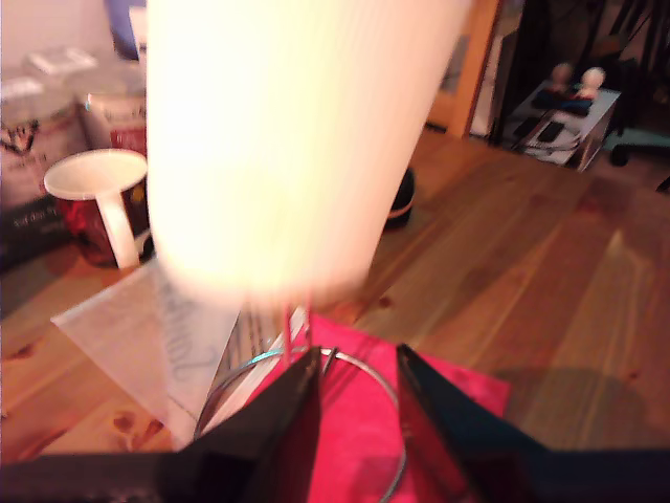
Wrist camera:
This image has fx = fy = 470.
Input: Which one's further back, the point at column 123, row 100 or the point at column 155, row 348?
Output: The point at column 123, row 100
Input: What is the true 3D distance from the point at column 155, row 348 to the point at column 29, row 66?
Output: 15 in
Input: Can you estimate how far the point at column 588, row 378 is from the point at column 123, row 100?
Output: 18 in
